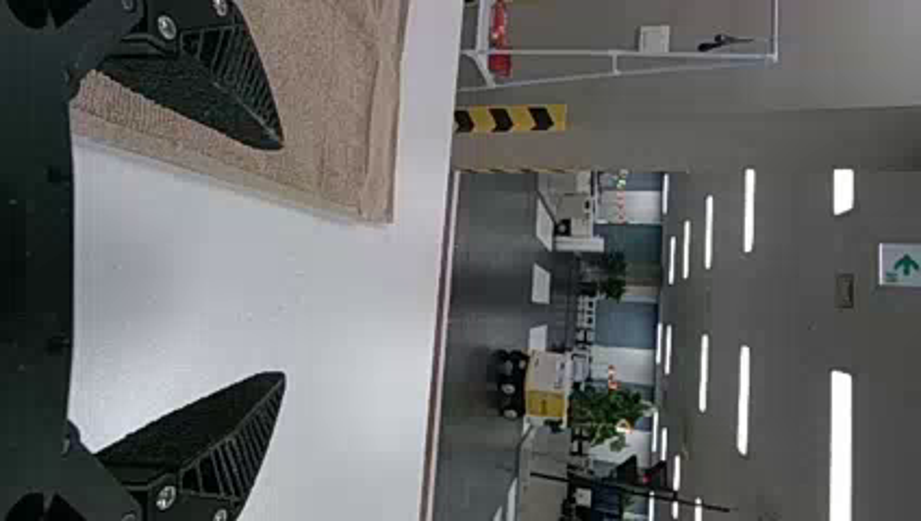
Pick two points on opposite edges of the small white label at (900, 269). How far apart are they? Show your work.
Real size ~ 22.0 cm
Endpoints: (900, 244), (900, 285)
Size in the image = 285 - 244 = 41 px
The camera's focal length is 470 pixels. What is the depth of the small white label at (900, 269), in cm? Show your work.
Distance from the camera = focal length * real size / size in the image = 470 * 22.0 / 41 = 252.2 cm
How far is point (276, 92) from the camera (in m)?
0.298
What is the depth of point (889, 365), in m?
2.871
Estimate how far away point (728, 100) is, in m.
1.945
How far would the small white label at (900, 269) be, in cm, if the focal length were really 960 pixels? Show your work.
Distance from the camera = focal length * real size / size in the image = 960 * 22.0 / 41 = 515.1 cm
